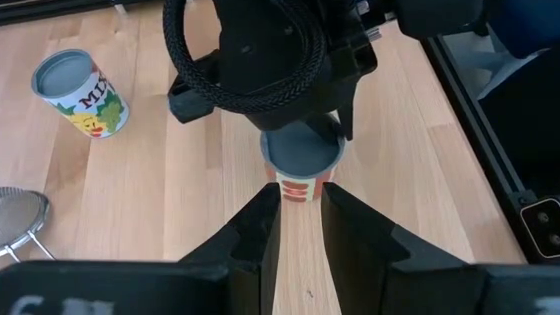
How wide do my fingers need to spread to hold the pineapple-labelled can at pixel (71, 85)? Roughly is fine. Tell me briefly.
About 60 mm, judging by the image.

